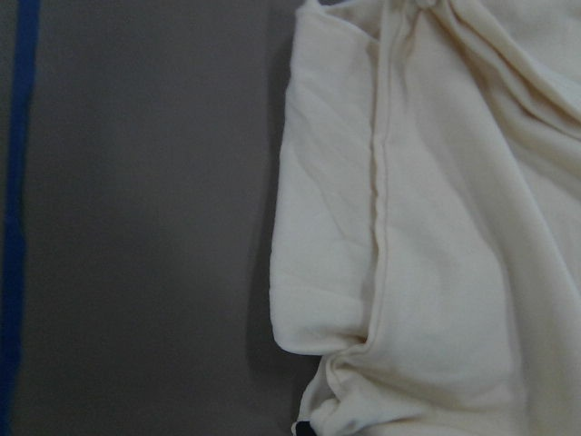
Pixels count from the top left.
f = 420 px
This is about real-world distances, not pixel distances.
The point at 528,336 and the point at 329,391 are 97 mm apart.
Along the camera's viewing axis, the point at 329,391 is 184 mm out.
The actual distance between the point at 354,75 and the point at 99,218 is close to 139 mm.
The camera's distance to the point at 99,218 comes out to 195 mm.
